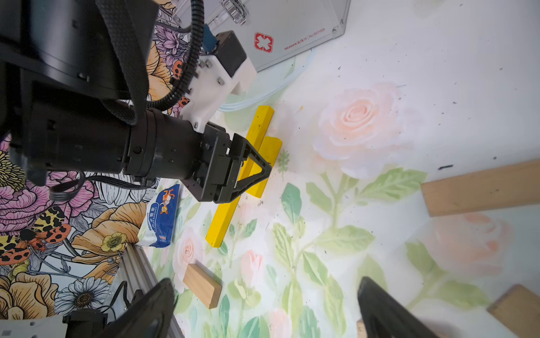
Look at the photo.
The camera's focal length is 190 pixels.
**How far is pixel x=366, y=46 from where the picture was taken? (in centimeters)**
That's 25 centimeters.

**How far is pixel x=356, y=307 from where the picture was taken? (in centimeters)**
That's 18 centimeters.

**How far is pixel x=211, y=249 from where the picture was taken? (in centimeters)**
That's 33 centimeters.

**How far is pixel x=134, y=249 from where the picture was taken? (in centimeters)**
That's 56 centimeters.

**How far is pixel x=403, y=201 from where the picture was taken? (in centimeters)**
That's 18 centimeters.

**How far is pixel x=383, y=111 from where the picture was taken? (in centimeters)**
That's 21 centimeters.

